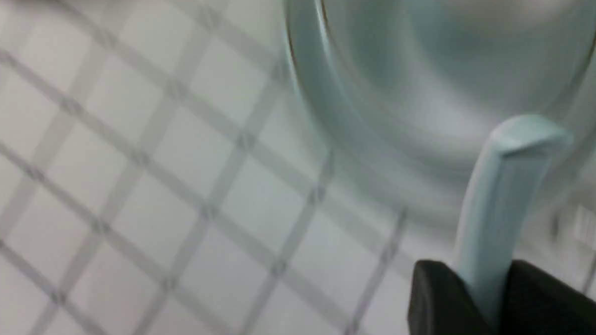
Question: Please report the distance between the lens and pixel [38, 259].
Answer: 259 mm from the camera.

Question: Depth estimate for pixel [547, 23], please.
Answer: Pixel [547, 23] sits about 247 mm away.

Question: I'd like the distance from the camera to pixel [143, 166].
Answer: 265 mm from the camera.

Question: Looking at this photo, what's the depth of pixel [366, 143]?
Answer: 247 mm from the camera.

Question: Quick check: how far is pixel [366, 143] from pixel [371, 96]?
Answer: roughly 27 mm

Question: Tell me the distance from the viewpoint to pixel [195, 265].
Answer: Roughly 254 mm from the viewpoint.

Question: Looking at this photo, what's the depth of pixel [94, 88]?
Answer: Somewhere near 273 mm.

